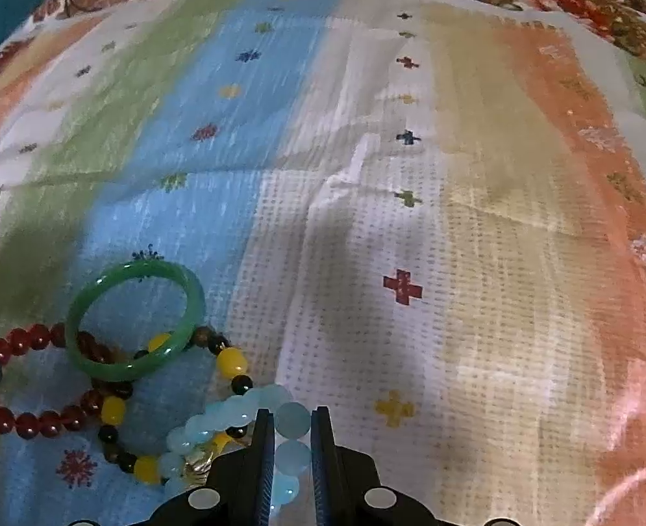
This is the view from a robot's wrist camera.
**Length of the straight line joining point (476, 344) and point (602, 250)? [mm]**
I'd say 120 millimetres.

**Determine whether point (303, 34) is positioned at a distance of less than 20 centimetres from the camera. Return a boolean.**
False

